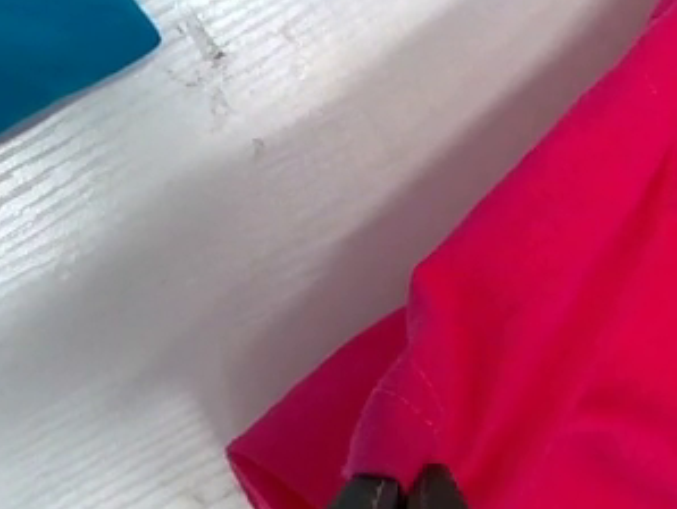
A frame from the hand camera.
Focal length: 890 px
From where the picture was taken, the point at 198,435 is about 22.0 centimetres away.
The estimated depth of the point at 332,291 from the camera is 22.2 centimetres.
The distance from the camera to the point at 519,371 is 21.9 centimetres.
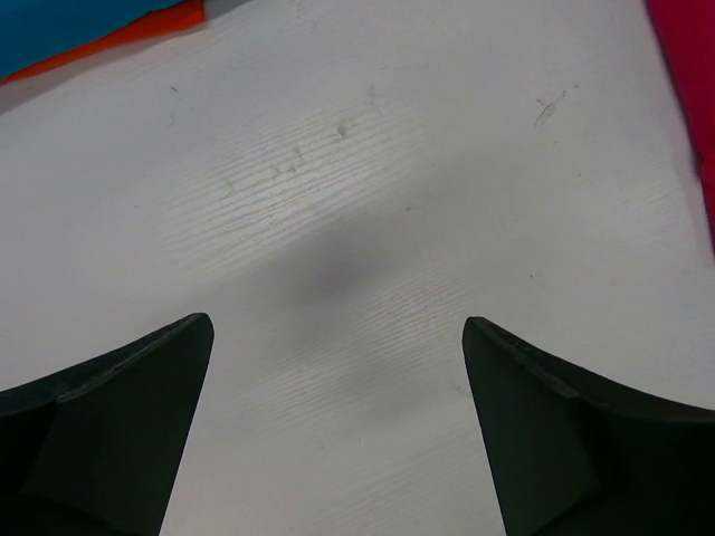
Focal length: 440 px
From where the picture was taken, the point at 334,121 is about 26.4 centimetres away.
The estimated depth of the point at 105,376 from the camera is 9.1 centimetres.
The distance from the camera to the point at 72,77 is 25.2 centimetres.
